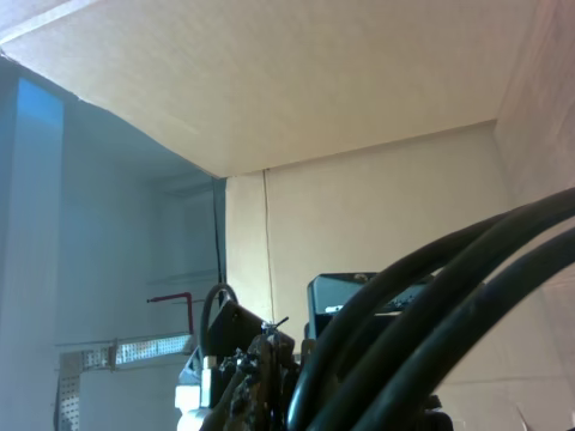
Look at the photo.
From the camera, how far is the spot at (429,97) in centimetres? 78.6 centimetres
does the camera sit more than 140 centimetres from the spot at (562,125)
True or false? false
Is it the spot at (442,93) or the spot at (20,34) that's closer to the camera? the spot at (20,34)
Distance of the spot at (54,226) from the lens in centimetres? 293.4 centimetres
